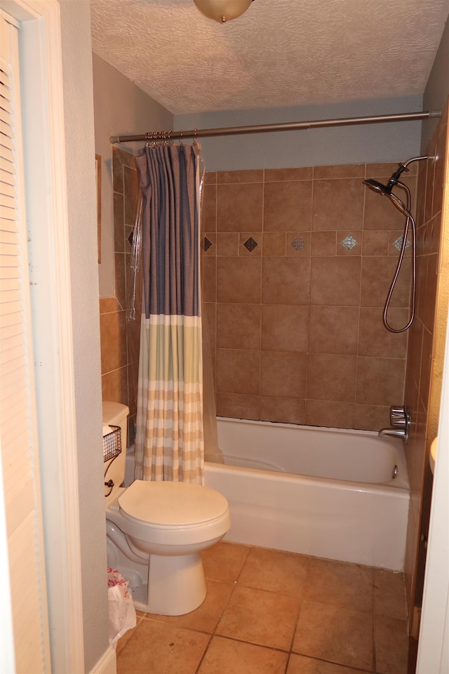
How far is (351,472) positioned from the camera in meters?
2.94

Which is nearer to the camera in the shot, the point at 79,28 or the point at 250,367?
the point at 79,28

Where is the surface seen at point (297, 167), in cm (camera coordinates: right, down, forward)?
(44, -104, 296)

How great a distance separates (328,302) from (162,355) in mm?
1182

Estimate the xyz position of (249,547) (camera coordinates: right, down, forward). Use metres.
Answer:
(0.13, 1.10, 2.51)

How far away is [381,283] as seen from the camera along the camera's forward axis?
289cm

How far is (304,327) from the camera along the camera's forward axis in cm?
306

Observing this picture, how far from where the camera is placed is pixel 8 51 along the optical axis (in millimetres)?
1149

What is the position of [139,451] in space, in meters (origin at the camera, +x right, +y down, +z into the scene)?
(-0.44, 0.59, 2.49)

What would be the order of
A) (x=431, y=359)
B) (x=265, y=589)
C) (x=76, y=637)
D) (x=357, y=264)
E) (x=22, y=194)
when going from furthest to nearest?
1. (x=357, y=264)
2. (x=265, y=589)
3. (x=431, y=359)
4. (x=76, y=637)
5. (x=22, y=194)

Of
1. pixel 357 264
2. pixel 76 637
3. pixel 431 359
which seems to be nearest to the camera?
pixel 76 637

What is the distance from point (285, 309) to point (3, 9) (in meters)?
2.23

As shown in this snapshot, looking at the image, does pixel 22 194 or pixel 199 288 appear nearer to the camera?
pixel 22 194

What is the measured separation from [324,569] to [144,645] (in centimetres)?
92

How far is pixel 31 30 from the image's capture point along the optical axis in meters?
1.19

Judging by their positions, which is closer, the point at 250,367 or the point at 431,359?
the point at 431,359

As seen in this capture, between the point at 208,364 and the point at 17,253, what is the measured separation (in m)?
1.35

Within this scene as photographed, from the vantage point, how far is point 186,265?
2266 mm

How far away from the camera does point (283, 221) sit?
3008 mm

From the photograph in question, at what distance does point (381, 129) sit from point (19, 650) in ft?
9.57

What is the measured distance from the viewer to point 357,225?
288 centimetres

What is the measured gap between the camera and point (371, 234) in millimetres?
2869

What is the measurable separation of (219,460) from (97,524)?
1.18 m
